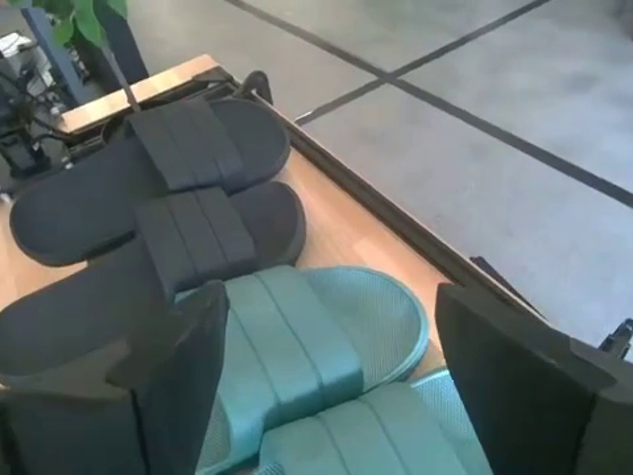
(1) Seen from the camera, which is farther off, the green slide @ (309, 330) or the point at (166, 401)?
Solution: the green slide @ (309, 330)
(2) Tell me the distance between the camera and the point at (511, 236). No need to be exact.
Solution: 1.62 m
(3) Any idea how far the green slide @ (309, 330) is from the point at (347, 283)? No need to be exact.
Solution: 0.05 m
